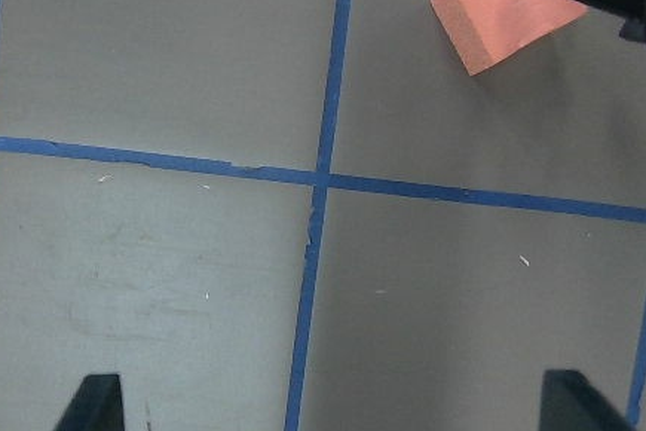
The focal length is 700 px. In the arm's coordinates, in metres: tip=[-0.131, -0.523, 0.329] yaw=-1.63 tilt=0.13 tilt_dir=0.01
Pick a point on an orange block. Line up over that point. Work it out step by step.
Orange block: pixel (492, 11)
Going straight down, the gripper lands at: (312, 237)
Error right in the image ~ 0.107 m
Error up in the image ~ 0.141 m
Image right, in the arm's axes = (cos(yaw), sin(yaw)) = (cos(-1.63), sin(-1.63)) = (-0.059, -0.998)
Image up, in the arm's axes = (-sin(yaw), cos(yaw)) = (0.998, -0.059)
Move = error right * image right + error up * image up = 0.107 * (-0.059, -0.998) + 0.141 * (0.998, -0.059) = (0.134, -0.115) m
Target = tip + move = (-0.131, -0.523) + (0.134, -0.115) = (0.003, -0.638) m
Length of the move = sqrt(0.134**2 + (-0.115)**2) = 0.177 m
Already lined up (within 0.02 m)? 0.177 >= 0.02, so no
